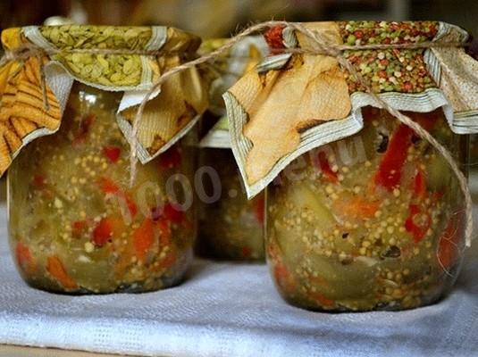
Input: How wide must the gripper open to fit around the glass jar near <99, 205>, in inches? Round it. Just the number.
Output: 3
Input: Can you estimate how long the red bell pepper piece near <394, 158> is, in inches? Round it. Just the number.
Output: 1
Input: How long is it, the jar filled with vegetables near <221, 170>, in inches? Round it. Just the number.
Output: 5
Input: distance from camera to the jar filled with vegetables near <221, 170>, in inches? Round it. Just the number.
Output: 25
